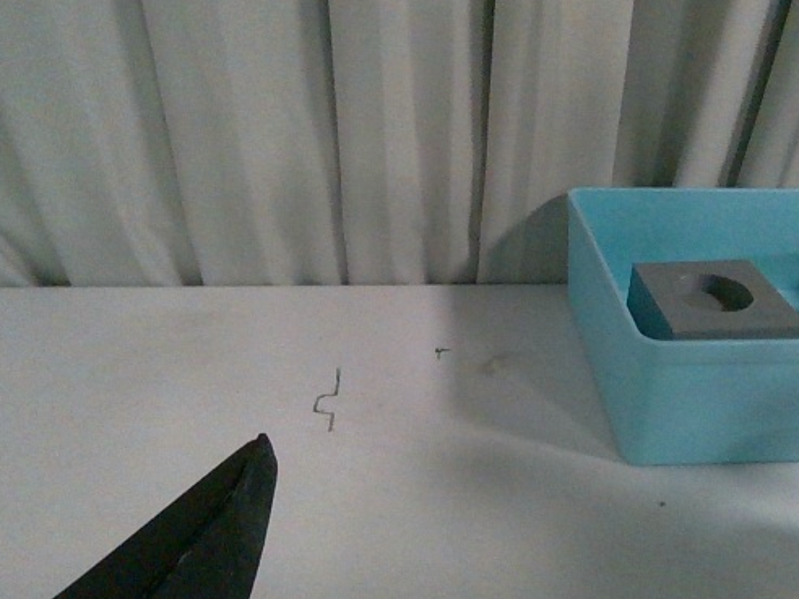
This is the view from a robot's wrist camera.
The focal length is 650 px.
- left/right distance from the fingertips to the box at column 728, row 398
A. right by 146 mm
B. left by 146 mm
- A
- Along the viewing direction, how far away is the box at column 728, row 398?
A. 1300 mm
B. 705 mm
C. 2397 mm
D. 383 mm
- D
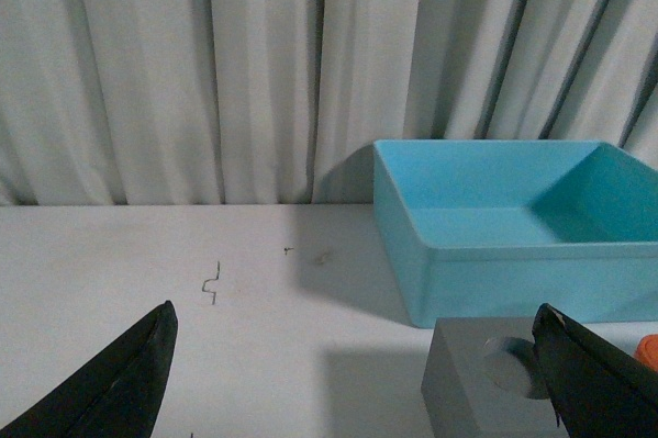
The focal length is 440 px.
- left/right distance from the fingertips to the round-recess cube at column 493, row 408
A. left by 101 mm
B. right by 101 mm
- B
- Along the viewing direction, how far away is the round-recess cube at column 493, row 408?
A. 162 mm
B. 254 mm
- B
